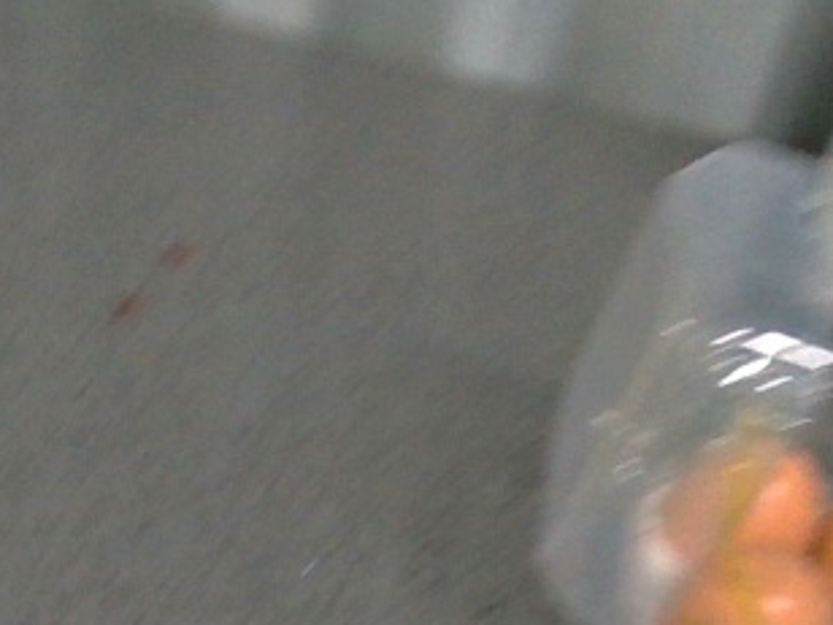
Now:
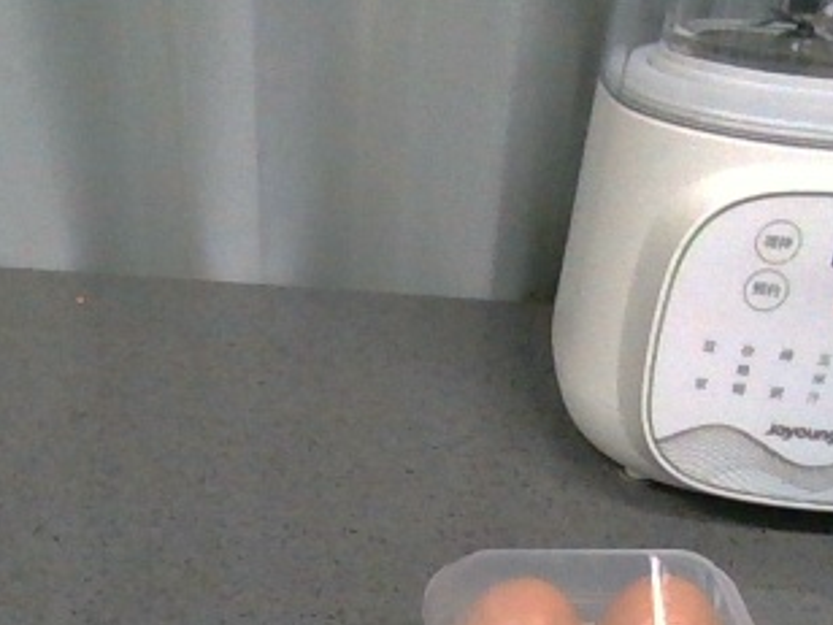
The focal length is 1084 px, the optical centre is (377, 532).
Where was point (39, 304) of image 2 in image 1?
[267, 65]
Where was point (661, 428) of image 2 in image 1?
out of view
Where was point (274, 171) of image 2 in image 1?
out of view
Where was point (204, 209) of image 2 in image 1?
out of view
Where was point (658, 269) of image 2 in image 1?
out of view
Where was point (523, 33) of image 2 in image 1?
out of view
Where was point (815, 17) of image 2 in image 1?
out of view
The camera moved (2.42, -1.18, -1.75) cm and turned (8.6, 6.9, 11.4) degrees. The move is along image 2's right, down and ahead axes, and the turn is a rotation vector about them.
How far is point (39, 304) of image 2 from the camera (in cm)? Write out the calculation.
Match in image 1: (267, 65)
Lens distortion: small
With the camera's turn undone = (267, 65) rotated by (-8.6, -6.9, -11.4) degrees = (69, 280)
Disparity in x = 69 - 39 = 30 px
Pixels from centre = 69 - 377 = -308 px
Depth = (focal length · move right - pixels from centre · move ahead) / disparity = (1084 · 2.42 - (-308) · (-1.75)) / 30 = (2623.28 - 539) / 30 = 2084.28 / 30 = 69.5 cm
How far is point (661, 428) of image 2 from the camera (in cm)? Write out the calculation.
Match in image 1: out of view, so can't triangulate
Estimated depth ≈ 44.7 cm
